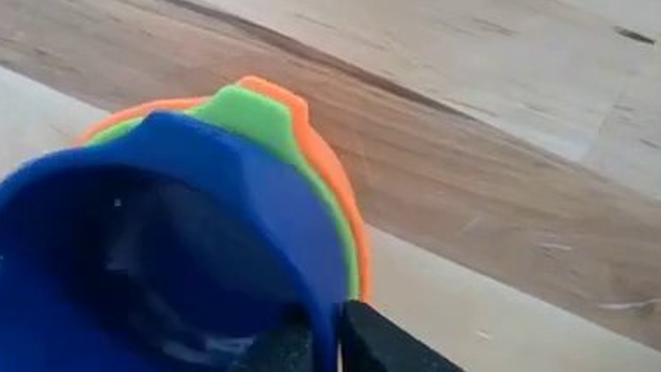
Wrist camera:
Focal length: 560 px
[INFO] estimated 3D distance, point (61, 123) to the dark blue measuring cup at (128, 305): 3.1 inches.
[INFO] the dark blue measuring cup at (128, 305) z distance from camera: 5.4 inches.
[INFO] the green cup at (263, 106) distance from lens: 5.0 inches.
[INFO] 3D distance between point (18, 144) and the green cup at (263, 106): 4.3 inches.
